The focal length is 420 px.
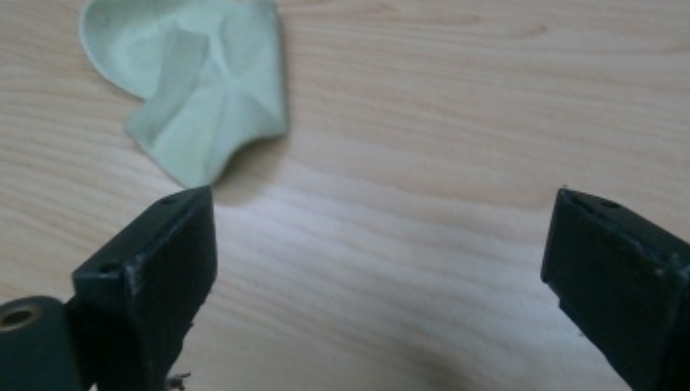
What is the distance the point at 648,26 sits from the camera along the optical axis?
0.211m

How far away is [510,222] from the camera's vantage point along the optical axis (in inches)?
6.31

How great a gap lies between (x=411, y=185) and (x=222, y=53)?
0.373ft

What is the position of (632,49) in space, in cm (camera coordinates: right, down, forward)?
(13.8, -7.0, 20.3)

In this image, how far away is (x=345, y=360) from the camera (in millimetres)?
138

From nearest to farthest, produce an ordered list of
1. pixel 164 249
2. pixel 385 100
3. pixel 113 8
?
pixel 164 249, pixel 385 100, pixel 113 8

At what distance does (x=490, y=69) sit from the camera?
0.665 feet

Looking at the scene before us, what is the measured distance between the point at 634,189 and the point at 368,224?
0.104 meters

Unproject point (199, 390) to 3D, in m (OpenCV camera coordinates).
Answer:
(-0.047, 0.063, 0.136)

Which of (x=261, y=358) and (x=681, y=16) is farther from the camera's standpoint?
(x=681, y=16)

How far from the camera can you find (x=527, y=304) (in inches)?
5.66

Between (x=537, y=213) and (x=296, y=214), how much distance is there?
0.093 m

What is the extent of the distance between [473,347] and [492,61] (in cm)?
13.6

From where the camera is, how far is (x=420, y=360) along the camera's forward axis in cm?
13.6

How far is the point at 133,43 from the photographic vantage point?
0.739 ft

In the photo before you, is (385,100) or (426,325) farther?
(385,100)

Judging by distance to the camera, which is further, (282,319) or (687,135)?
(687,135)

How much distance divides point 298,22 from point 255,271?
0.145m

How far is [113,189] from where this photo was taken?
18.0cm

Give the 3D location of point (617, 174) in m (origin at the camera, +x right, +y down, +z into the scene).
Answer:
(0.108, -0.008, 0.168)

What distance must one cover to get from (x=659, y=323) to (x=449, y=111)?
137 millimetres

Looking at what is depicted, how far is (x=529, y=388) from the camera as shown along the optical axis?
13.1cm

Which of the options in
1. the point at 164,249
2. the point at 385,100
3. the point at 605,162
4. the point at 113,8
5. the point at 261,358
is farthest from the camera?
the point at 113,8
